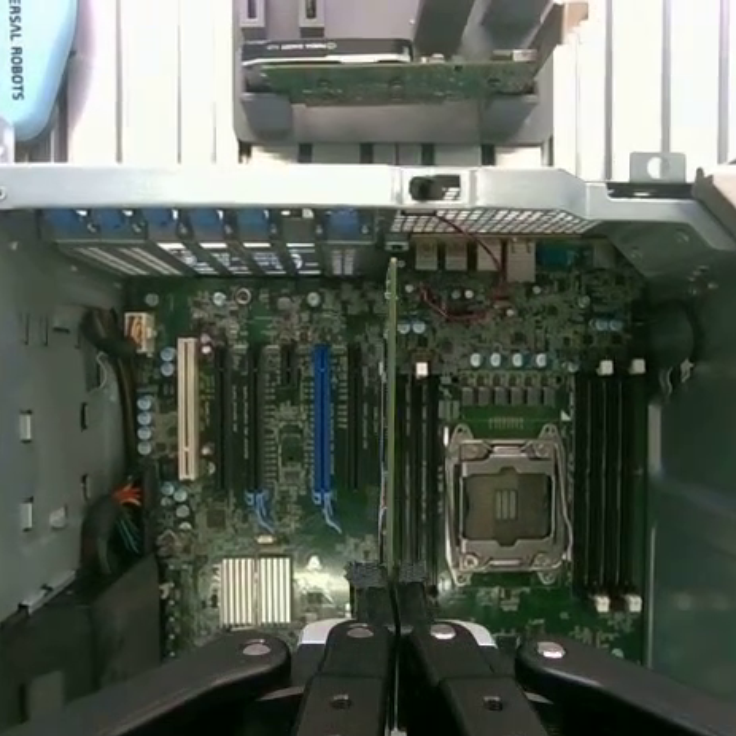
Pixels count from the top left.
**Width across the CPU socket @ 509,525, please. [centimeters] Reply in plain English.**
7.6 centimeters wide.

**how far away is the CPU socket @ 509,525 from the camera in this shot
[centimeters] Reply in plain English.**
Around 39.6 centimeters.

